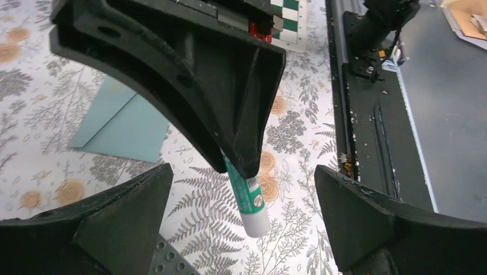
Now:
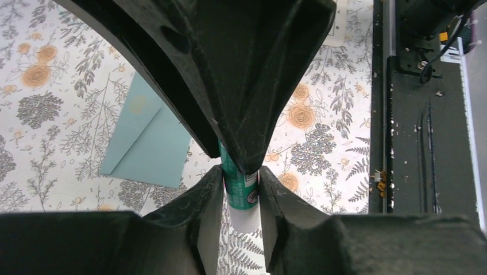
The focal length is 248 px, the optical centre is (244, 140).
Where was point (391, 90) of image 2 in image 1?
[347, 88]
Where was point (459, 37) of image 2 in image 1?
[392, 54]
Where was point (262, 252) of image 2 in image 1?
[242, 223]
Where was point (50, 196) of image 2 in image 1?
[7, 170]
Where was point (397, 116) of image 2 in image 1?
[355, 108]
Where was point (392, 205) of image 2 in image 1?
[359, 180]
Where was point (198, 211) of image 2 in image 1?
on the gripper
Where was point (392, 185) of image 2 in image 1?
[357, 163]
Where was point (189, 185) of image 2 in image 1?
[168, 160]
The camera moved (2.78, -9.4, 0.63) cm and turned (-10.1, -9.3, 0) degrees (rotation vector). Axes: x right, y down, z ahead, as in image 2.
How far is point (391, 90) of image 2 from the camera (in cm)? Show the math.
Match in image 1: (347, 88)
Lens distortion: small
With the camera's turn undone = (347, 88) rotated by (10.1, 9.3, 0) degrees = (406, 33)
Disparity in y = 33 - 90 = -57 px
Pixels from centre = 33 - 140 = -107 px
Depth = (focal length * move down - pixels from centre * move ahead) / disparity = (248 * (-9.4) - (-107) * 0.63) / (-57) = (-2331.2 - (-67.41)) / (-57) = -2263.79 / (-57) = 39.7 cm
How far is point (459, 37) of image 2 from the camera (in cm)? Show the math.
Match in image 1: (392, 54)
Lens distortion: small
With the camera's turn undone = (392, 54) rotated by (10.1, 9.3, 0) degrees = (471, -14)
Disparity in y = -14 - 37 = -51 px
Pixels from centre = -14 - 140 = -154 px
Depth = (focal length * move down - pixels from centre * move ahead) / disparity = (248 * (-9.4) - (-154) * 0.63) / (-51) = (-2331.2 - (-97.02)) / (-51) = -2234.18 / (-51) = 43.8 cm
